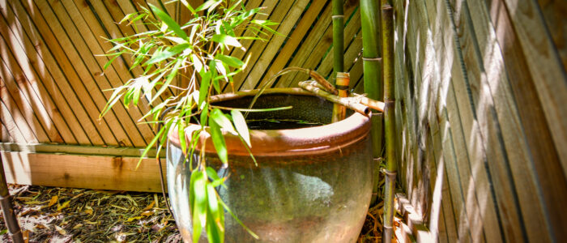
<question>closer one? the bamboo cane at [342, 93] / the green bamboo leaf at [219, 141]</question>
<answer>green bamboo leaf</answer>
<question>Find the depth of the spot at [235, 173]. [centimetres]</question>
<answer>96.1</answer>
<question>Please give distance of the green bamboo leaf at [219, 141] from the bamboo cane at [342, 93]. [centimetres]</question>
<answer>46.7</answer>
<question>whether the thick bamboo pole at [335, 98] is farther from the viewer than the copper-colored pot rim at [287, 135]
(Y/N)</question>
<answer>Y</answer>
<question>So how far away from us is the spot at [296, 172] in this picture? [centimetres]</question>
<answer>95.2</answer>
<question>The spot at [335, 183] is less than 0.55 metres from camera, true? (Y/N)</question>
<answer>N</answer>
